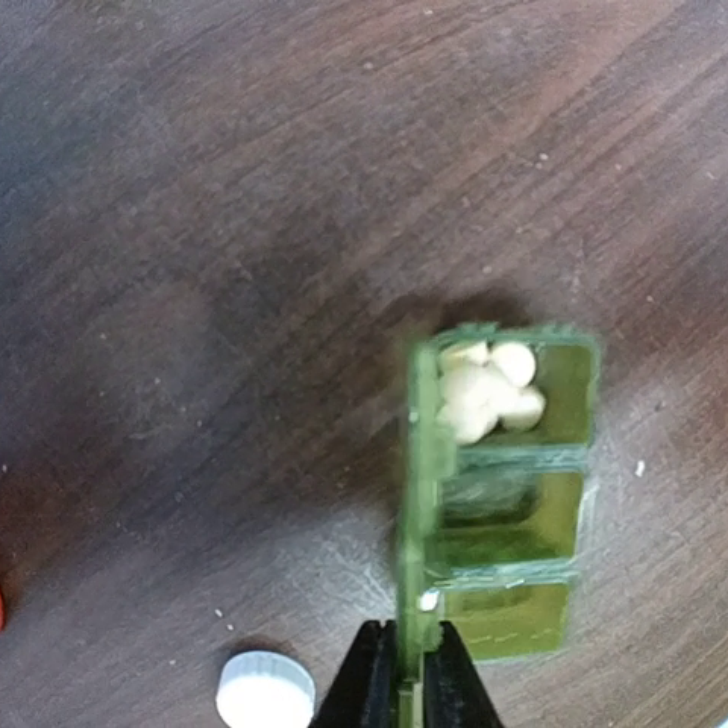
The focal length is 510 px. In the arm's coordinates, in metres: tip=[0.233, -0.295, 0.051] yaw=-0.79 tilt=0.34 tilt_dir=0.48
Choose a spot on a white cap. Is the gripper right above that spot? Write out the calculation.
White cap: at (266, 690)
Going straight down, the gripper lands at: (408, 643)
Gap right in the picture ≈ -0.037 m
Gap up in the picture ≈ -0.040 m
Picture right, in the arm's axes = (cos(yaw), sin(yaw)) = (cos(-0.79), sin(-0.79)) = (0.704, -0.710)
Picture up, in the arm's axes = (-sin(yaw), cos(yaw)) = (0.710, 0.704)
Move = gap right · picture right + gap up · picture up = -0.037 · (0.704, -0.710) + (-0.040) · (0.710, 0.704) = (-0.054, -0.002) m
Target = tip + move = (0.233, -0.295) + (-0.054, -0.002) = (0.179, -0.297) m
Distance to move = √((-0.054)² + (-0.002)²) = 0.054 m
Lined up (within 0.02 m)? 0.054 ≥ 0.02, so no
